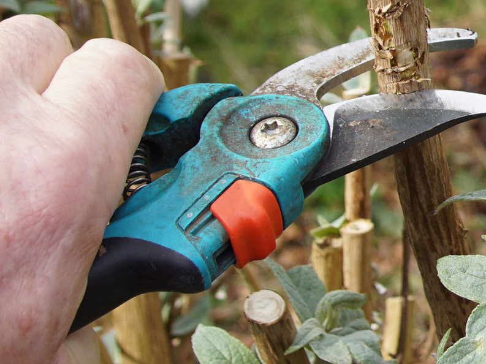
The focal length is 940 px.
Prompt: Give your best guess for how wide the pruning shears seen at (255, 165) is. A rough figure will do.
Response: Roughly 0.05 metres

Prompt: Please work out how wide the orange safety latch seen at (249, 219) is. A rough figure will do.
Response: Roughly 0.02 metres

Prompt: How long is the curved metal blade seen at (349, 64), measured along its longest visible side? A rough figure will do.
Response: Roughly 0.08 metres

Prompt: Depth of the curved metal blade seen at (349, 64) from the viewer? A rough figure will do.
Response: Roughly 0.32 metres

